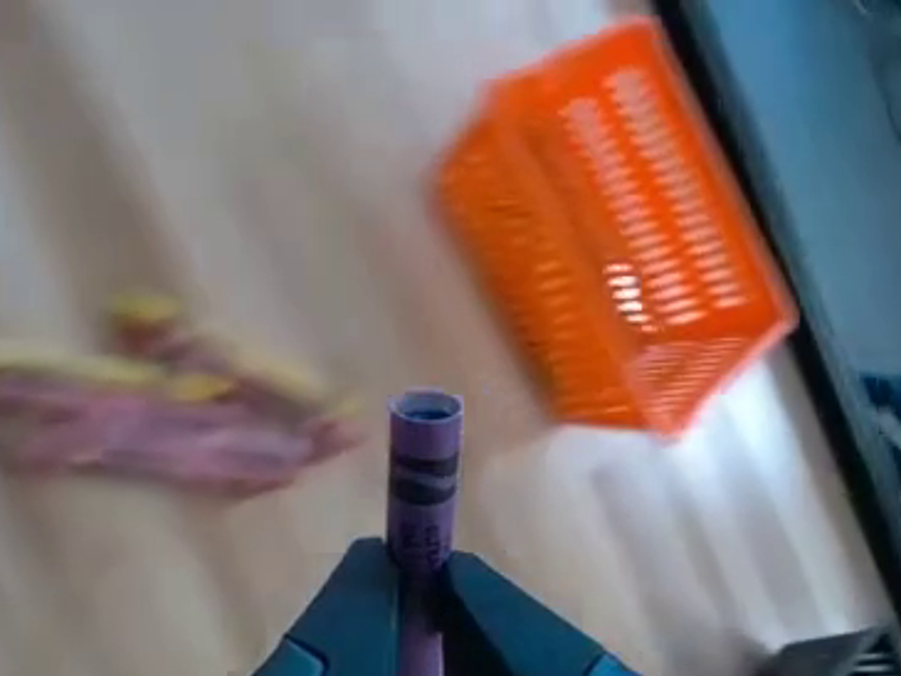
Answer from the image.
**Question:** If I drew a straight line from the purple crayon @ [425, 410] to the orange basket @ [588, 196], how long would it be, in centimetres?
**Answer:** about 32 centimetres

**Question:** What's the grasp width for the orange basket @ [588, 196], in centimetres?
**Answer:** about 12 centimetres

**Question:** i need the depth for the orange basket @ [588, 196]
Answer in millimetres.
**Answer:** about 376 millimetres

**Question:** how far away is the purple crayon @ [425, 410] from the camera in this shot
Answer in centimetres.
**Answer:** about 10 centimetres

